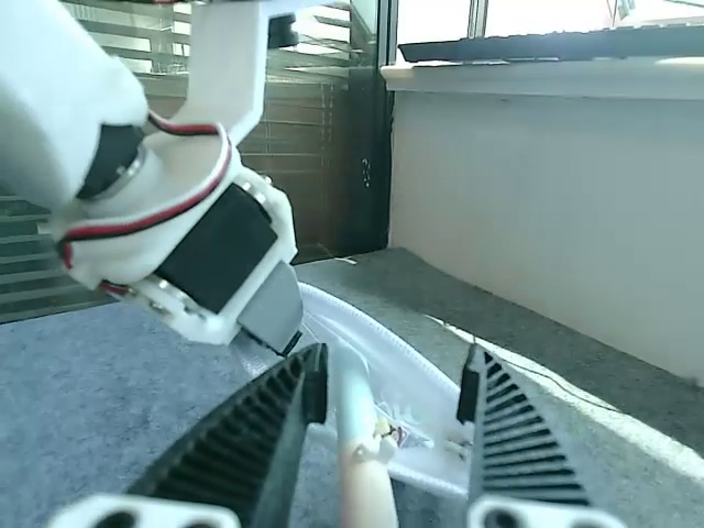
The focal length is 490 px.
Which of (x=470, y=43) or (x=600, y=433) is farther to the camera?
(x=470, y=43)

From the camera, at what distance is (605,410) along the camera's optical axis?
40.0 centimetres

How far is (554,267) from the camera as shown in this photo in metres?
0.53

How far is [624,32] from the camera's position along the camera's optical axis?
0.40 metres

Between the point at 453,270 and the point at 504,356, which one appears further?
the point at 453,270

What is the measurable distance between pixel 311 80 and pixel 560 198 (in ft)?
1.20

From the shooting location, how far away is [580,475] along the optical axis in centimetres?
8.4

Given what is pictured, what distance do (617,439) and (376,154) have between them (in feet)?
1.62

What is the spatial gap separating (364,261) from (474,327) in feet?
0.73

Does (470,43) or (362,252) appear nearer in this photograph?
(470,43)

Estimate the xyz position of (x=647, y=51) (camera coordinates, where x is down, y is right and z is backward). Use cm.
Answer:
(-16.8, 22.2, -39.0)

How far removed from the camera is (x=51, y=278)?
553 mm

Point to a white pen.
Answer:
(358, 441)

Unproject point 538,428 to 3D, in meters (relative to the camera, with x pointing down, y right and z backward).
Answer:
(0.031, 0.033, -0.095)

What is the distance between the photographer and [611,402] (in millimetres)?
412

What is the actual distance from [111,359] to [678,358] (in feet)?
1.66

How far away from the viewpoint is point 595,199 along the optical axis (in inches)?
18.68

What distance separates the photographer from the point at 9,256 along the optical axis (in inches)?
20.66
